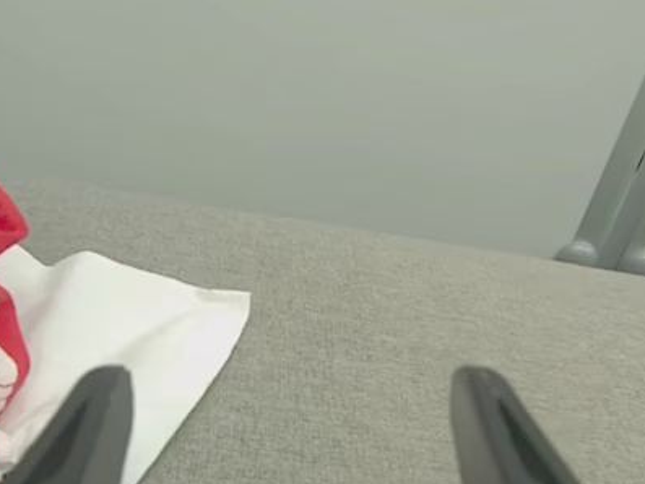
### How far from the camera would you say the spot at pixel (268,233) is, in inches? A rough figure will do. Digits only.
16

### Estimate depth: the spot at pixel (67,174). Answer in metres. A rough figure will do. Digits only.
0.74

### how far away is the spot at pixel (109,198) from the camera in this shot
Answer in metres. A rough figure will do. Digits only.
0.42

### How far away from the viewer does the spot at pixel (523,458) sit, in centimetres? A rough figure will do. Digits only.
9

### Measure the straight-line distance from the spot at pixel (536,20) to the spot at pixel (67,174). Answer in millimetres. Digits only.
431

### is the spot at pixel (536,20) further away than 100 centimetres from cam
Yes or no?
No

